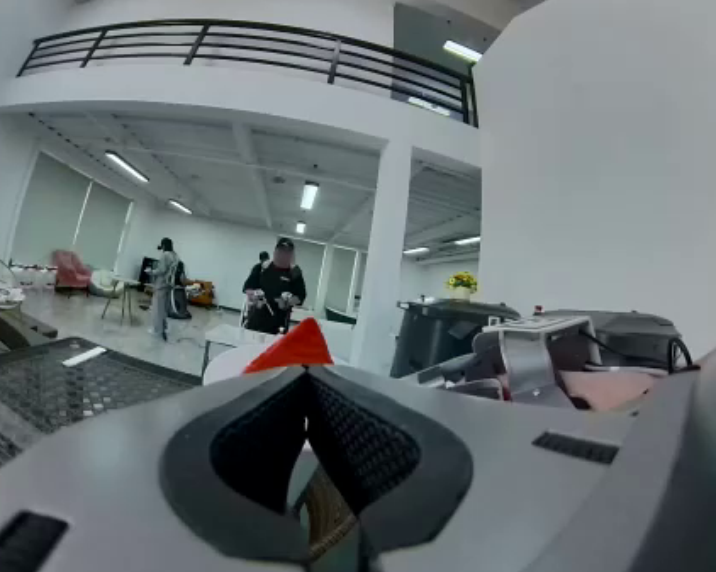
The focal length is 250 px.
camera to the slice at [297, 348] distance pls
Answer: 19.7 cm
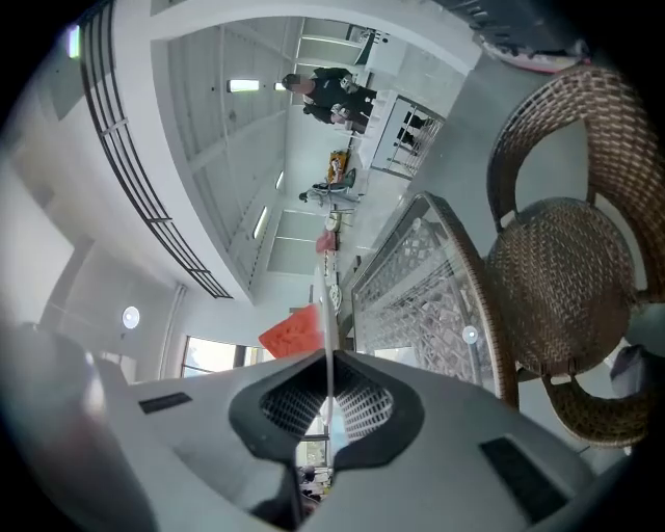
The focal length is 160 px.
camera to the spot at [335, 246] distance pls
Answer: 528.7 cm
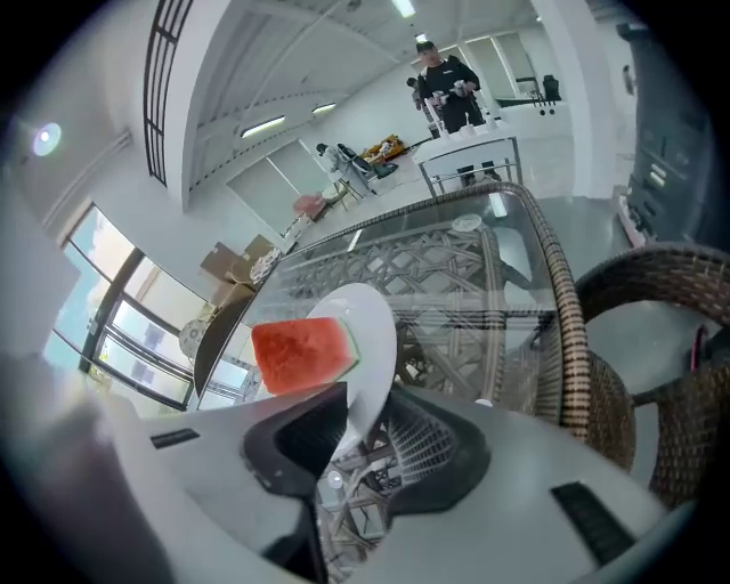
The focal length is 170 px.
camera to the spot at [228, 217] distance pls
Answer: 294.3 cm
